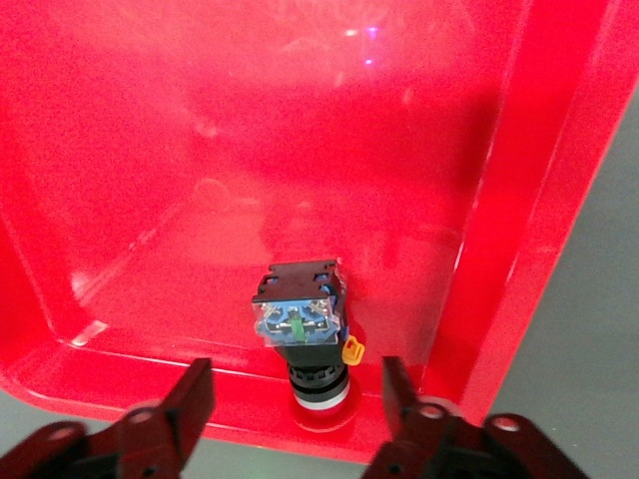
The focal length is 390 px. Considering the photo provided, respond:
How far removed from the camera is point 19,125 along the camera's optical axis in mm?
163

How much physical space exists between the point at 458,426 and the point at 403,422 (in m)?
0.02

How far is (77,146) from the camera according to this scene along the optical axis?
16.4 cm

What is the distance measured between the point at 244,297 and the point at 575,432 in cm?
19.8

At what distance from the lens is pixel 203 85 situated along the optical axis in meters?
0.14

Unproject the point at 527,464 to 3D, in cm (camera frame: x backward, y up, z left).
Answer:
(-8.8, -5.1, -4.7)

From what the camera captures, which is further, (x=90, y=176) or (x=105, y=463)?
(x=90, y=176)

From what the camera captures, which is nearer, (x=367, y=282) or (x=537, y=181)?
(x=537, y=181)

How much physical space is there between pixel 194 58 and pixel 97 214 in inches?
3.56

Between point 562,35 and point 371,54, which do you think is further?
point 371,54

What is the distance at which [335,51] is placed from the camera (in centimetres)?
13.2

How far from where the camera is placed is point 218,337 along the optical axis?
0.21m

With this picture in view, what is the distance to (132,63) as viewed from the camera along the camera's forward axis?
143 millimetres

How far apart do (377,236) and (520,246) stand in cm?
5.7

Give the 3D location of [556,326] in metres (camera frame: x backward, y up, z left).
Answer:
(-0.180, -0.039, -0.110)

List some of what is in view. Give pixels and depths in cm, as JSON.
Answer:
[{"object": "red tray", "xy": [519, 200], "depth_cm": 12.9}]

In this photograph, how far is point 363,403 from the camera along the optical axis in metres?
0.21

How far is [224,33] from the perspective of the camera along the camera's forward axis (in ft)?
0.44
